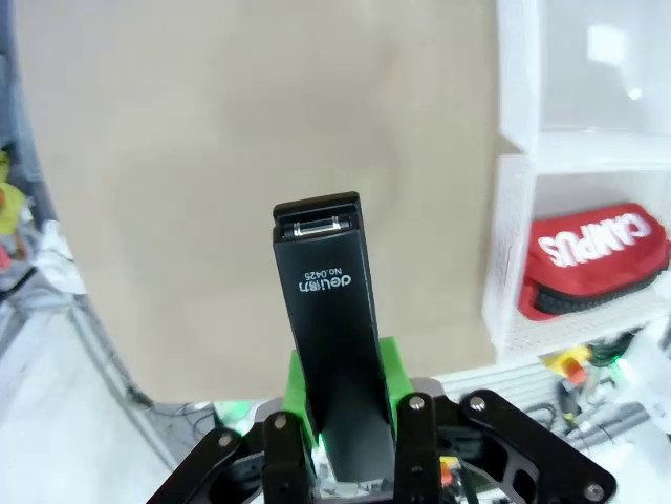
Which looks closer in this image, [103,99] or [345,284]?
[345,284]

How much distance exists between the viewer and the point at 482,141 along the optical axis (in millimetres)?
319

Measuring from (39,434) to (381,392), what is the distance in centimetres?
154.7

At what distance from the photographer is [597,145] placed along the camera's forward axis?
286 mm

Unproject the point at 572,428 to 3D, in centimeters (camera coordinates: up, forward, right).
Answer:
(-47.7, 84.4, 66.3)

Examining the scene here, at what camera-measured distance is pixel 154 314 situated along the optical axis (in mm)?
390

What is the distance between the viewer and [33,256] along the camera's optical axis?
3.839ft

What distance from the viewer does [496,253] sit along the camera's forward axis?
36.7 centimetres

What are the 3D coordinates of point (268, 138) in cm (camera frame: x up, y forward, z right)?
(10.0, 30.6, -5.6)

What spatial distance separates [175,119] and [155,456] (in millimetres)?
2233

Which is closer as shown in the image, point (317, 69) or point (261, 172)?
point (317, 69)

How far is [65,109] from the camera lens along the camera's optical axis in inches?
10.47

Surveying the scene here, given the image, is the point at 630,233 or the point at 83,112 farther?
the point at 630,233

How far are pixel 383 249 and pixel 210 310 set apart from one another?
7.62 inches

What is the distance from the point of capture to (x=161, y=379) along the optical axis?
1.460 feet

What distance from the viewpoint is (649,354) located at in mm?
615

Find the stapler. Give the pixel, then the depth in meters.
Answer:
(327, 305), 0.117 meters

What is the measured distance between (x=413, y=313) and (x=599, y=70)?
33.2 centimetres
